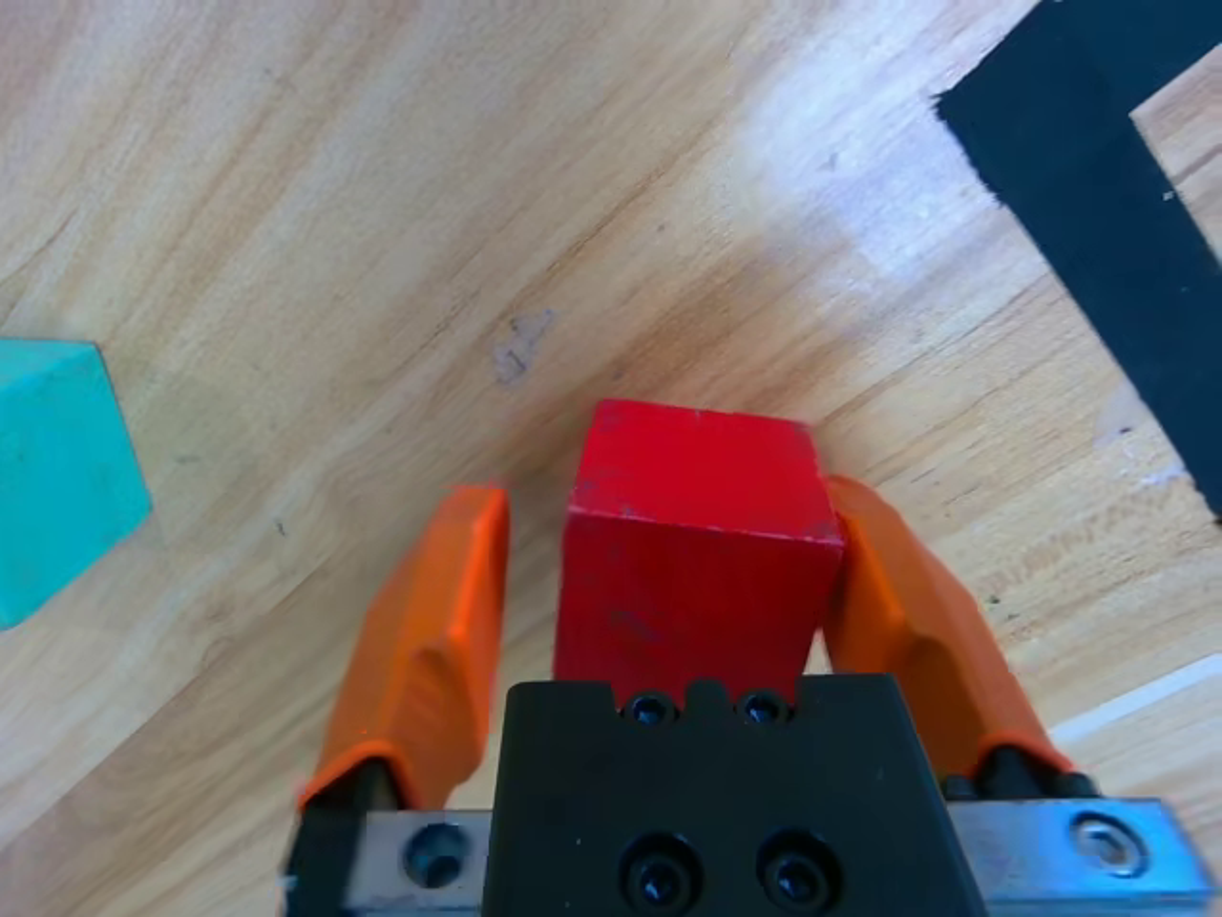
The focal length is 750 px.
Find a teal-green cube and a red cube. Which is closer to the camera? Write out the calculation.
Teal-green cube: at (73, 495), depth ≈ 14.4 cm
Red cube: at (701, 530), depth ≈ 10.7 cm
Depths: 10.7 < 14.4
Answer: red cube
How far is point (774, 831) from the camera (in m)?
0.065
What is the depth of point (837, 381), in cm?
13.7
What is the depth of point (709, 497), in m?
0.113
